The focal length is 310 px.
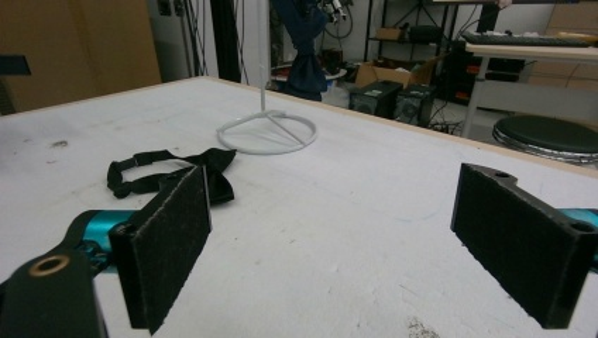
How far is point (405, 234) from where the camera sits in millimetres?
247

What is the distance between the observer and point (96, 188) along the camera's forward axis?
0.306m

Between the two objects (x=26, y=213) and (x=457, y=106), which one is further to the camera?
(x=457, y=106)

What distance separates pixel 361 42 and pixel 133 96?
309.0 cm

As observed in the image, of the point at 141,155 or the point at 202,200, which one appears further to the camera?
the point at 141,155

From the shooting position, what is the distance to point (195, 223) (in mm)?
92

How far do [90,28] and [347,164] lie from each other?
72.27 inches

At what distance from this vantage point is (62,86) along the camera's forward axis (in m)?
1.625

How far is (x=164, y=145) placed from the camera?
1.293 feet

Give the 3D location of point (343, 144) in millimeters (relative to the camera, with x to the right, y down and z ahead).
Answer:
(57, -31, 397)

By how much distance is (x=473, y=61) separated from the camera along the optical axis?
8.045ft

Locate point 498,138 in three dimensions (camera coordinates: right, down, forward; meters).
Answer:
(0.696, -0.104, 1.063)

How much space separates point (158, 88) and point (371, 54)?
2999mm

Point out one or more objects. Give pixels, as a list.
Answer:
- black bow tie (169, 175)
- white wire display stand (268, 130)

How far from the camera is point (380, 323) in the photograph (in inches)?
7.07

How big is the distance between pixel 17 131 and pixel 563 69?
250.5cm

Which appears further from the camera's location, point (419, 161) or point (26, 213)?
point (419, 161)

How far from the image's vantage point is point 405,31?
2.818 metres
